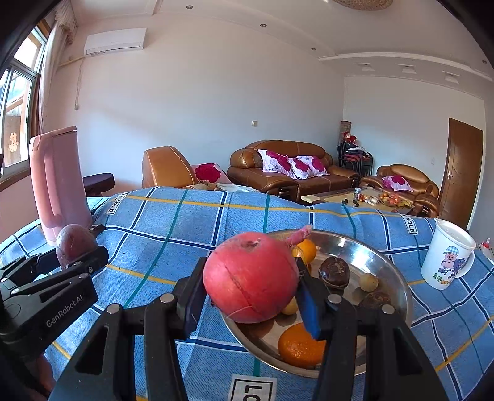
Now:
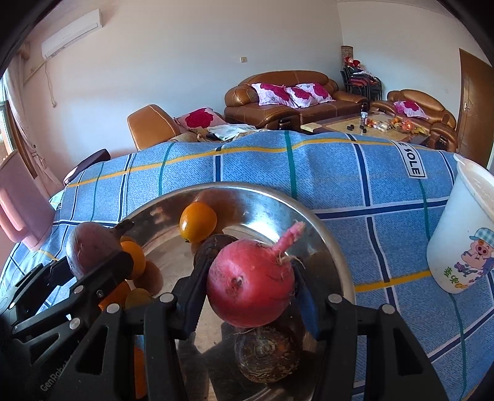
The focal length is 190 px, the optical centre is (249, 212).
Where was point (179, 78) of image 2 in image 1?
[195, 128]
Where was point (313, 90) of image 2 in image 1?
[311, 163]
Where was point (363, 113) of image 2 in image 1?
[356, 189]
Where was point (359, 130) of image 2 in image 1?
[352, 204]
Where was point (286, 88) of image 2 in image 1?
[288, 159]
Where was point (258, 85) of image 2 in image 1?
[264, 151]
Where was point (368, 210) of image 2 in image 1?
[389, 251]
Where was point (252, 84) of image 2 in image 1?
[259, 150]
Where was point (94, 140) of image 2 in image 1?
[103, 161]
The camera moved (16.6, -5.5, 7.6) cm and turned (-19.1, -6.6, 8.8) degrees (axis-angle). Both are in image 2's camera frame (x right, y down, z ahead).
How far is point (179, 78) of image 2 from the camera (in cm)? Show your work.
Same point in image 1: (195, 128)
Lens distortion: too large to triangulate
Depth by eye ≈ 178.5 cm
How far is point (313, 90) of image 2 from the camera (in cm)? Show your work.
Same point in image 1: (311, 163)
Lens distortion: too large to triangulate
Depth by eye ≈ 213.3 cm
